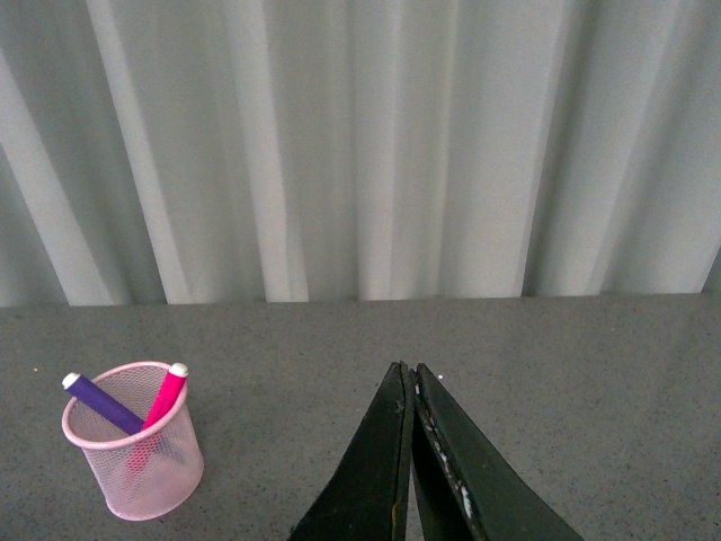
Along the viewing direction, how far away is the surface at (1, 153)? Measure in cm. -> The surface at (1, 153) sits about 56.0 cm away.
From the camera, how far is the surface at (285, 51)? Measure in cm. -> 48.2 cm from the camera.
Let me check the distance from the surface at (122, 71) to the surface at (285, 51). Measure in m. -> I'd say 0.177 m.
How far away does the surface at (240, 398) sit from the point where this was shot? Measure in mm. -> Somewhere near 487 mm.
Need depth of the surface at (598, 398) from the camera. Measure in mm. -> Its depth is about 484 mm.
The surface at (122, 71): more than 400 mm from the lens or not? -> Yes.
